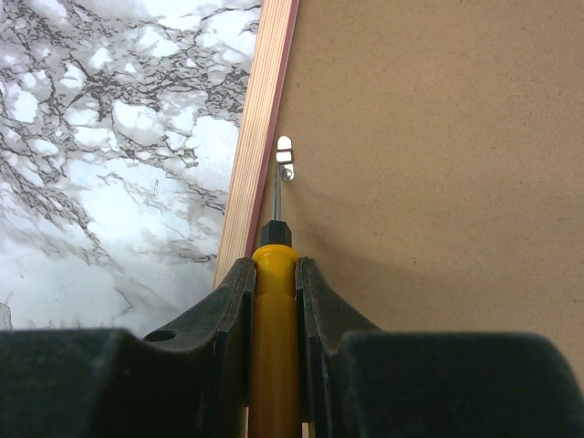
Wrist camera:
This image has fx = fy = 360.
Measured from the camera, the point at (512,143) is 6.3in away.
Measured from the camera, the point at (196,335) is 2.9in away.
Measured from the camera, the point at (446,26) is 6.5in away.
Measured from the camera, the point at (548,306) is 6.4in away.
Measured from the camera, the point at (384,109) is 6.8in away.
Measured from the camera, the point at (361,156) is 7.0in away.
